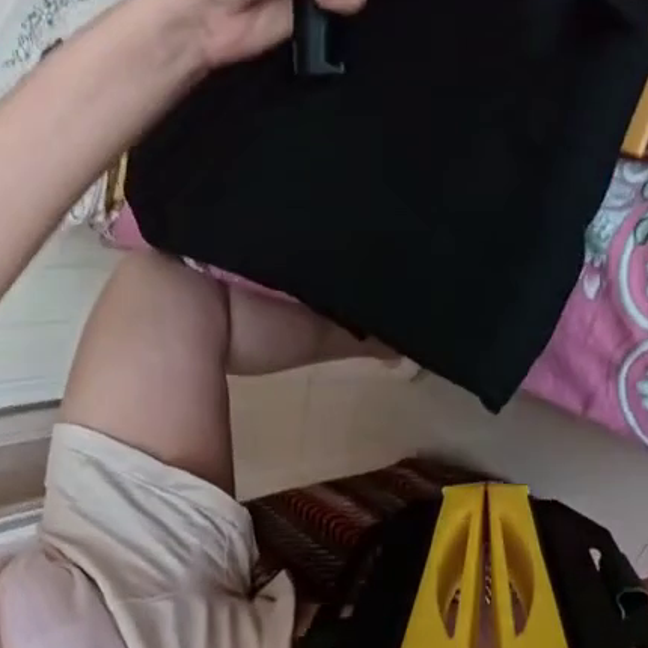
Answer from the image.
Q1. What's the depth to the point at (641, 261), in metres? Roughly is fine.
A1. 0.12 metres

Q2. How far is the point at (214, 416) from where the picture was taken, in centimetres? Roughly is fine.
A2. 35 centimetres

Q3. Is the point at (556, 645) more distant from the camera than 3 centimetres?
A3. yes

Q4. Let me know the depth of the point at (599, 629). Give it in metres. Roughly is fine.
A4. 0.05 metres

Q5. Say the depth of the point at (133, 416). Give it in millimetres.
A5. 308 millimetres

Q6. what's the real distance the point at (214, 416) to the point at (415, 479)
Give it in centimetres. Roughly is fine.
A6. 30 centimetres

